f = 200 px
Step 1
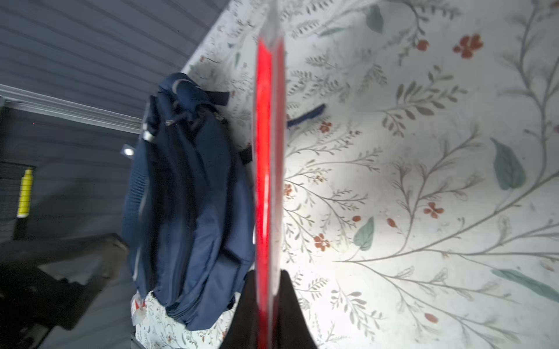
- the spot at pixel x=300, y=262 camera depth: 24.2 centimetres.
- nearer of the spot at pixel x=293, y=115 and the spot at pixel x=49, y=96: The spot at pixel x=293, y=115.
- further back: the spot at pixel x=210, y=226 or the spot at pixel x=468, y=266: The spot at pixel x=210, y=226.
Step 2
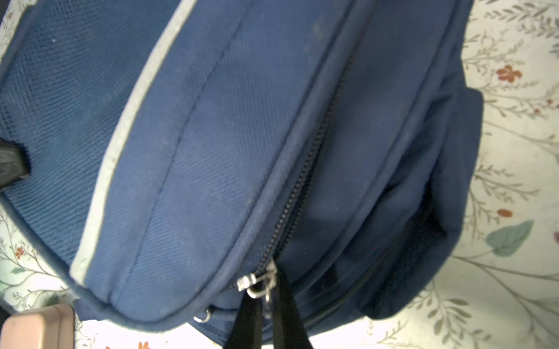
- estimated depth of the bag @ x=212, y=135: 6.1 centimetres.
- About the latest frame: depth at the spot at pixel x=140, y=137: 6.7 centimetres.
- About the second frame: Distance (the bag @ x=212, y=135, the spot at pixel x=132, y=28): 6.1 centimetres.
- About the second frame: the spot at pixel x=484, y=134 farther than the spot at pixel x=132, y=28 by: 7.2 centimetres.
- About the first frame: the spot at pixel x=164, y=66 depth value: 60.1 centimetres.
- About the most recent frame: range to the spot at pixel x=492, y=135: 15.1 centimetres.
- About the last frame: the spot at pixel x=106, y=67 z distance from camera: 8.2 centimetres.
